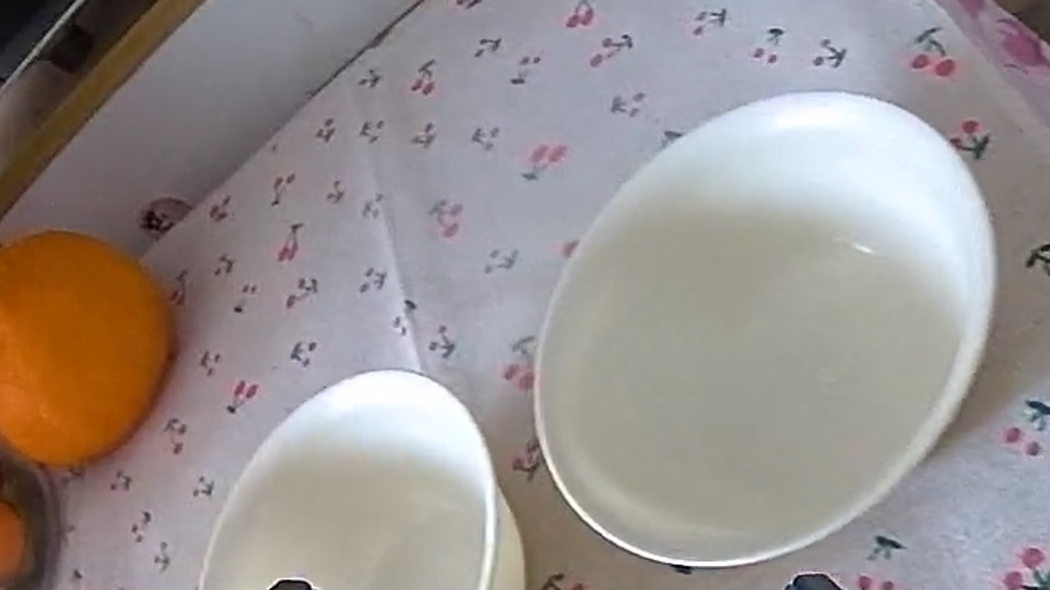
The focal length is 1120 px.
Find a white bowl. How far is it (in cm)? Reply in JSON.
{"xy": [766, 327], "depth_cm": 26.9}
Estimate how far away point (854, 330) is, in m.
0.254
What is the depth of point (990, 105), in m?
0.263
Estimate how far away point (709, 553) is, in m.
0.216
